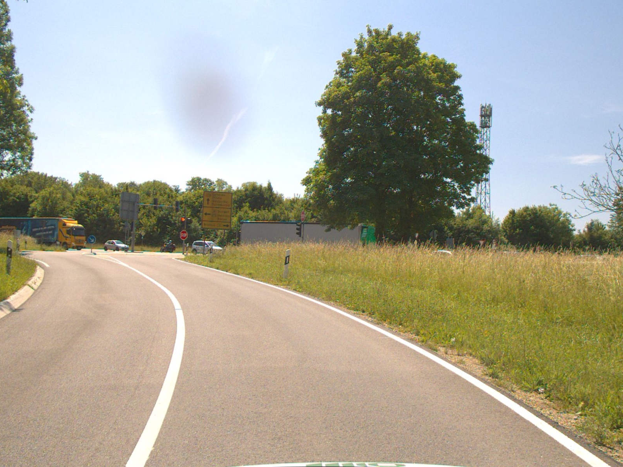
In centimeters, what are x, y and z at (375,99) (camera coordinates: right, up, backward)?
(387, 773, -3796)

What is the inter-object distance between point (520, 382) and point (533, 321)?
186 inches

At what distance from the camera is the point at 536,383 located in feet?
21.9

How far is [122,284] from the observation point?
18020 millimetres

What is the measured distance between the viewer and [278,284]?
63.1 feet

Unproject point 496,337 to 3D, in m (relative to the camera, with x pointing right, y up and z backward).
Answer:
(2.55, -1.37, -8.62)

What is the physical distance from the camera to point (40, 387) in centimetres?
639

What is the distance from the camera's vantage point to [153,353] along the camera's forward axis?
819 centimetres

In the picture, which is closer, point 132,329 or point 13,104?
point 132,329

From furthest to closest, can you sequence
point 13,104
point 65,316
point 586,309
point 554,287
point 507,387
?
1. point 13,104
2. point 554,287
3. point 65,316
4. point 586,309
5. point 507,387

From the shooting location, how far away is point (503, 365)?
747 centimetres

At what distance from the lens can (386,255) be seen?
2394 centimetres

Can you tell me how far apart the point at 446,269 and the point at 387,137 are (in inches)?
898

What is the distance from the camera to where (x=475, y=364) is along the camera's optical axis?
7596 millimetres

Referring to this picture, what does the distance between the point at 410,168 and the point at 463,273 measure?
23460mm

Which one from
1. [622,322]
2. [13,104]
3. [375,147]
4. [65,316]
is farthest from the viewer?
[13,104]

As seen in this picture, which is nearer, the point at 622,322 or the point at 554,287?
the point at 622,322

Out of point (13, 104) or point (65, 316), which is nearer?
point (65, 316)

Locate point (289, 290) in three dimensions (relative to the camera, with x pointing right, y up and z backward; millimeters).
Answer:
(-593, -1446, -16585)

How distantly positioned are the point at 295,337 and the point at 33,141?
48874 millimetres

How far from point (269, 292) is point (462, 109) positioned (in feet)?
107

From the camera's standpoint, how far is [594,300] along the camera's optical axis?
11094 millimetres

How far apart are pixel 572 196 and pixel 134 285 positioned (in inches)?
527
